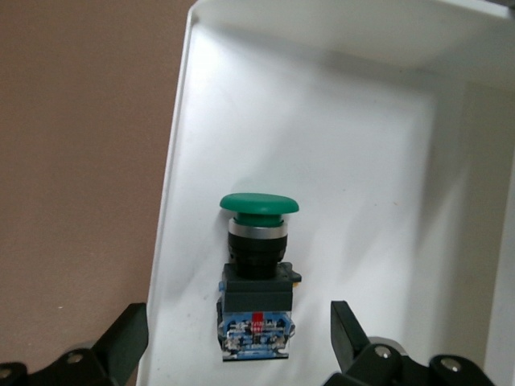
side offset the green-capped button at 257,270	right: 0.010 m
